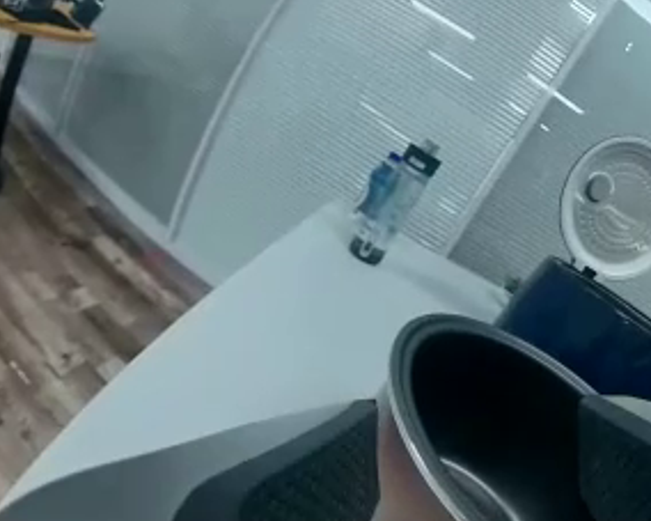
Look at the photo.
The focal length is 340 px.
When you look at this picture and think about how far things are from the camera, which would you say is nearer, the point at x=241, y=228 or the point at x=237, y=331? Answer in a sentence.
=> Comparing how far the point at x=241, y=228 and the point at x=237, y=331 are from the camera, the nearer is the point at x=237, y=331.
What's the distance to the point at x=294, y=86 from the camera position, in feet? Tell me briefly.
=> The point at x=294, y=86 is at a depth of 4.4 feet.
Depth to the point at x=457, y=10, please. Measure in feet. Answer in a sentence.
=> Looking through the camera, the point at x=457, y=10 is about 3.4 feet away.
